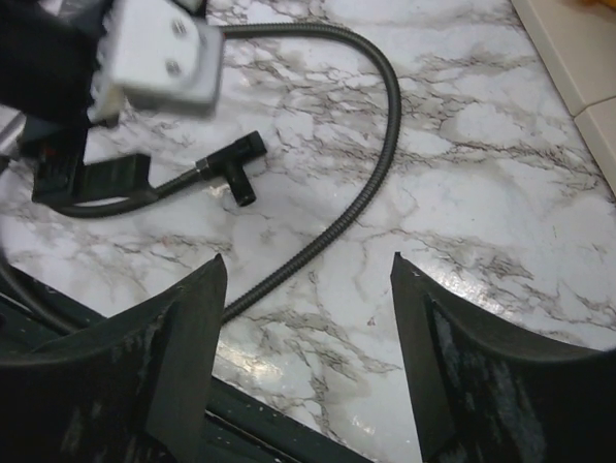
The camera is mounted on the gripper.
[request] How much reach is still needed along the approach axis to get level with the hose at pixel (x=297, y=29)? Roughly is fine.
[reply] 36 cm.
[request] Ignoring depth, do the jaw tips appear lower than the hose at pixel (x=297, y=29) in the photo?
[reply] Yes.
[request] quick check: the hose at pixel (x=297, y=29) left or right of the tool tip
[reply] Left.
